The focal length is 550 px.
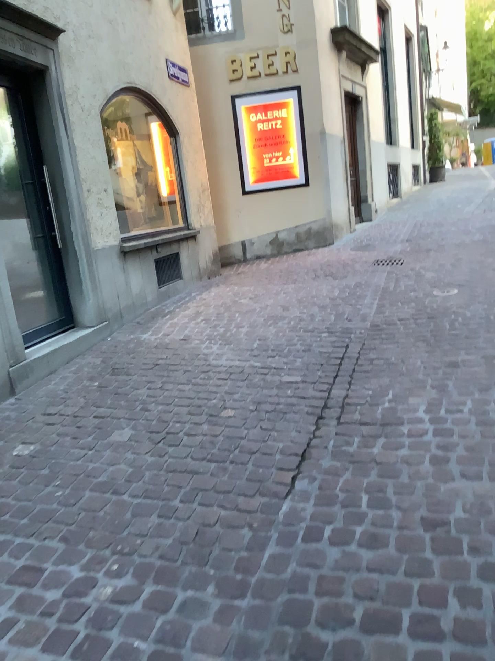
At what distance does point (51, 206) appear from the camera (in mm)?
4152

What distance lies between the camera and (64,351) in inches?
154

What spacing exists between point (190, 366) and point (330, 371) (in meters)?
0.93

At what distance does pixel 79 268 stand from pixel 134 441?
2.10m

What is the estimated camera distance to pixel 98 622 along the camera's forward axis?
5.32ft

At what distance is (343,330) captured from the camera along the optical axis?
13.9 feet

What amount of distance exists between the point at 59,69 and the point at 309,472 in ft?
11.6

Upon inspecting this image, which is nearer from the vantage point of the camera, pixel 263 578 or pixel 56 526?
pixel 263 578

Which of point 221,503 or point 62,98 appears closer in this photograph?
point 221,503

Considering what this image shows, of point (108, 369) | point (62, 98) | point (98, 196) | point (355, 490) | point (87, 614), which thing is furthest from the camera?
point (98, 196)

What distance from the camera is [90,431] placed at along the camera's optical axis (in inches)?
111

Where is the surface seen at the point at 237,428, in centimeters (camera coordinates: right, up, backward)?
(-5, -53, -277)

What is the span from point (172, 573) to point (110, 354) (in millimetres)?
2449

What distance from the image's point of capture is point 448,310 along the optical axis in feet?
14.2

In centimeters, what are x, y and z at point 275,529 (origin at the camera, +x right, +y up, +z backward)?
(11, -75, -199)

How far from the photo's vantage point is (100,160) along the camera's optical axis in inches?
184

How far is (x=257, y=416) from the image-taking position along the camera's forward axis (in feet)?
9.51

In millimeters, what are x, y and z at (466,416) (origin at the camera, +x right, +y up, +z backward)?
(1048, -439, -2613)

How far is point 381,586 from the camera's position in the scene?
1.65 m

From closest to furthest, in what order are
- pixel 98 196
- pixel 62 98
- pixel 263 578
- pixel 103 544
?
pixel 263 578 → pixel 103 544 → pixel 62 98 → pixel 98 196

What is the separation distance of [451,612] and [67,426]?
81.3 inches

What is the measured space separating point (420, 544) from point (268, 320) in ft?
9.82

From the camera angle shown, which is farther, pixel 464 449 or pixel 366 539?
pixel 464 449
